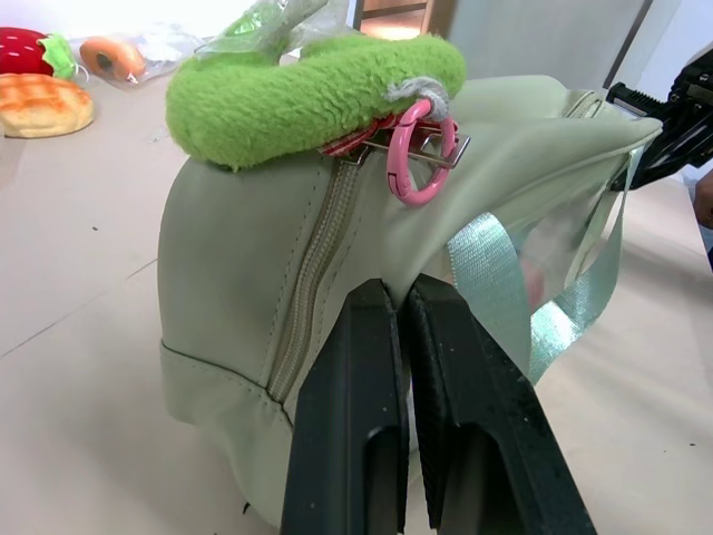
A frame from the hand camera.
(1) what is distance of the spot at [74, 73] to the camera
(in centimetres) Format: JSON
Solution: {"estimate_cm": 48.6}
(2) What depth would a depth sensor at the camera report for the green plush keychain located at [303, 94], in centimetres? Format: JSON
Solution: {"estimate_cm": 10.0}
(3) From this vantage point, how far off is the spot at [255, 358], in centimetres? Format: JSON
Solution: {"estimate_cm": 13.5}
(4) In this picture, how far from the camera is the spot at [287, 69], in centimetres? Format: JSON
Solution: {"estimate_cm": 10.3}
